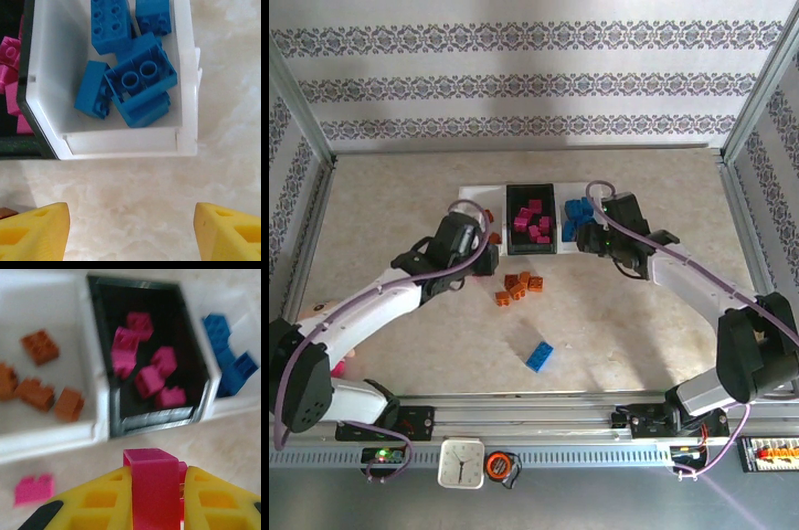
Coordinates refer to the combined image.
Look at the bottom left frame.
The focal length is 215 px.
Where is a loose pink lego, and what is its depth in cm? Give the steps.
Position in the image: (33, 489)
Endpoints: (31, 476), (35, 502)
Span in the image = √((35 − 31)² + (502 − 476)²) = 26 px
Real span ≈ 2.5 cm
Distance from the camera = focal length × real span ÷ span in the image = 215 × 2.5 ÷ 26 = 20.7 cm
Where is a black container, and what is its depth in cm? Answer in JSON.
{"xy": [112, 411], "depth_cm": 21.5}
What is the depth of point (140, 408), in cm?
28.8
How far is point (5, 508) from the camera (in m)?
0.209
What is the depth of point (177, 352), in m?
0.289
